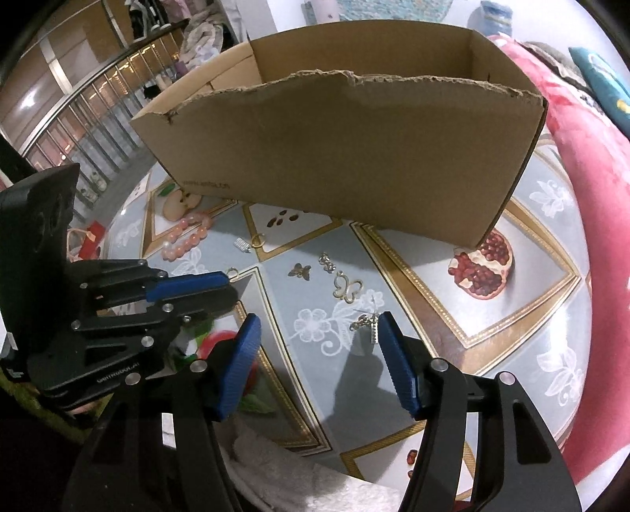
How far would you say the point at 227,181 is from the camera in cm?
17.4

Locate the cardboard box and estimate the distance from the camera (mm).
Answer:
[346, 157], 112 mm

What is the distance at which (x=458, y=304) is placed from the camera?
4.78 inches

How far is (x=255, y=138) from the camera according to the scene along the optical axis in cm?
11.8

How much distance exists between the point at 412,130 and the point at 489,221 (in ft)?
0.217

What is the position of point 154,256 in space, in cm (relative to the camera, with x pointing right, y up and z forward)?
(-16.5, 0.2, 19.5)

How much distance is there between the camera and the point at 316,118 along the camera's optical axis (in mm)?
94

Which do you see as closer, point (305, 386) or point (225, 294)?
point (305, 386)

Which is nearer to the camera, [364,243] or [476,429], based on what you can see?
[476,429]

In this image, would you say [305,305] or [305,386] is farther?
[305,305]

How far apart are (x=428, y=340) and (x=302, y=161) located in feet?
0.391

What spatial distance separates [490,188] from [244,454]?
195 millimetres

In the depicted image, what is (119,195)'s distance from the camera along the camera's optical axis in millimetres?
1335

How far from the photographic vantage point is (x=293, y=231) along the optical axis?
170 mm

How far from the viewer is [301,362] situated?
126 mm

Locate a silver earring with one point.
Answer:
[375, 328]

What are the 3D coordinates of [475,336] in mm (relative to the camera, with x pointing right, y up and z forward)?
(85, -43, 110)

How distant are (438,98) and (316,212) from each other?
118 millimetres

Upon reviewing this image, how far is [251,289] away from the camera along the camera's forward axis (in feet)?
0.509
